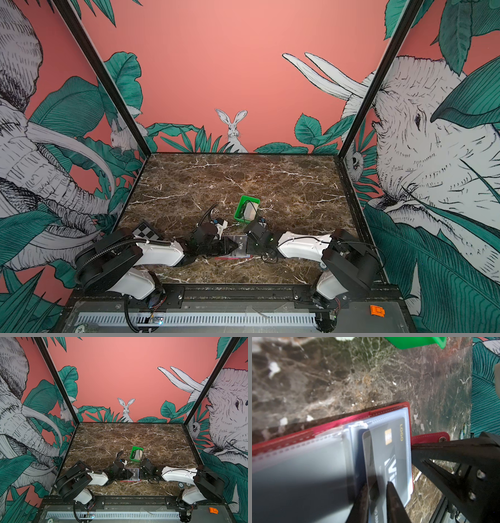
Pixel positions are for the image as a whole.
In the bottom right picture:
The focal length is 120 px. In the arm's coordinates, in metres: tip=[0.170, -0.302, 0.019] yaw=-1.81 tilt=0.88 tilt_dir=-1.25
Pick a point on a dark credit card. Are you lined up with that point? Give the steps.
Dark credit card: pixel (394, 449)
Where the gripper would land if it went straight down: (375, 489)
Offset right in the picture: about 0.023 m
Offset up in the picture: about 0.024 m
Picture right, in the arm's axes = (cos(yaw), sin(yaw)) = (cos(-1.81), sin(-1.81)) = (-0.237, -0.972)
Picture up, in the arm's axes = (-sin(yaw), cos(yaw)) = (0.972, -0.237)
Move = offset right * picture right + offset up * picture up = 0.023 * (-0.237, -0.972) + 0.024 * (0.972, -0.237) = (0.018, -0.028) m
Goal = tip + move = (0.170, -0.302) + (0.018, -0.028) = (0.188, -0.330) m
Distance to move = sqrt(0.018^2 + (-0.028)^2) = 0.033 m
Lined up (within 0.02 m)? 0.033 >= 0.02, so no
